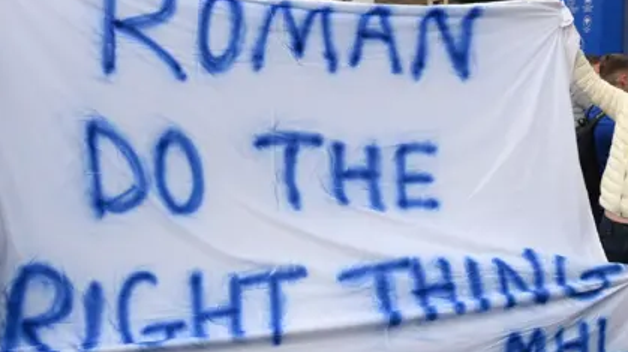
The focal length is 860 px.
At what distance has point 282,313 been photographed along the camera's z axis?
346cm

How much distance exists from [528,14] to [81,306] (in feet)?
7.57

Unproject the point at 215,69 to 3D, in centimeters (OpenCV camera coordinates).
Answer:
(-39, -42, 347)

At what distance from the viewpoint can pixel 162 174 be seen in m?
3.38

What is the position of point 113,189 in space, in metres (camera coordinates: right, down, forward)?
(-0.77, 0.05, 3.32)

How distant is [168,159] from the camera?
11.1ft

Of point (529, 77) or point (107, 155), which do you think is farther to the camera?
point (529, 77)

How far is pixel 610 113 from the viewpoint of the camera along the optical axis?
411 centimetres

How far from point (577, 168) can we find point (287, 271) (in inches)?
56.9

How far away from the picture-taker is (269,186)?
352cm

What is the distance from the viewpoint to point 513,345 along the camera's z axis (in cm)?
371

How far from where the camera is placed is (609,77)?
16.5ft

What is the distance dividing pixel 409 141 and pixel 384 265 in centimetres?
56

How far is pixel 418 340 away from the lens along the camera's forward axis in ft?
11.8

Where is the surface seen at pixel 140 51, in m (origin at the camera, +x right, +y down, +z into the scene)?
(-0.67, -0.48, 3.36)

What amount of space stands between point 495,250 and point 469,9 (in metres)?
1.07

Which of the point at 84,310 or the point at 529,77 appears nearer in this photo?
the point at 84,310

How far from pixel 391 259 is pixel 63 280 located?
1.32 metres

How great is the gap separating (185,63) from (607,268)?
6.77ft

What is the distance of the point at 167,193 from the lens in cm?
338
